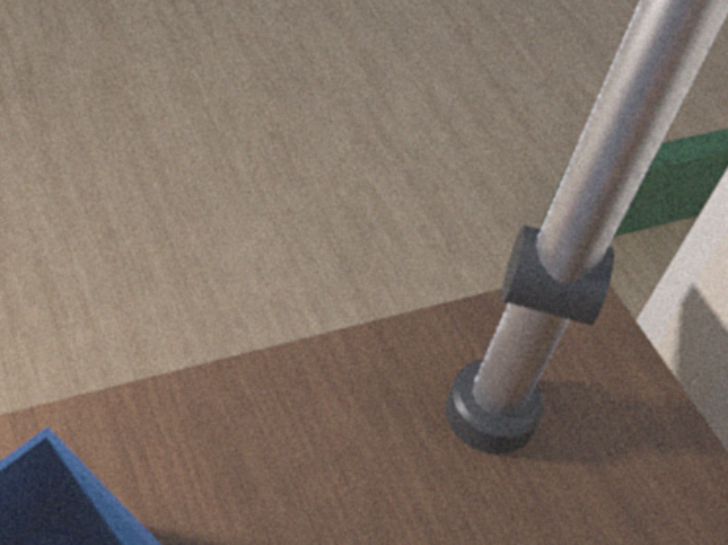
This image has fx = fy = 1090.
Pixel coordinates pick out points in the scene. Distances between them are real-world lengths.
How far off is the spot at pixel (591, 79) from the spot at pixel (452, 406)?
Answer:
About 2.0 metres
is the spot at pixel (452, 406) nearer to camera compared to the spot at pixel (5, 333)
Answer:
Yes
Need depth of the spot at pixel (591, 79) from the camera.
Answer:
About 2.7 metres
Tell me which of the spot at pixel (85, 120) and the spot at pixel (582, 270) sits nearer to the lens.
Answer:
The spot at pixel (582, 270)
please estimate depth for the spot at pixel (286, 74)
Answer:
About 2.5 metres
